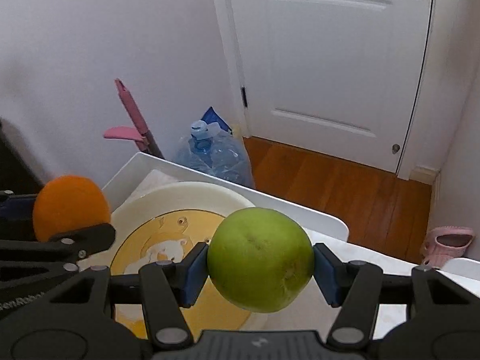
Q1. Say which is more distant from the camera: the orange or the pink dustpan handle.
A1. pink dustpan handle

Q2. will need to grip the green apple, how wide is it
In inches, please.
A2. 1.8

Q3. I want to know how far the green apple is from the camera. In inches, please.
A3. 4.5

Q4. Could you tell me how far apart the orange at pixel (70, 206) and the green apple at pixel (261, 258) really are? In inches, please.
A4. 5.1

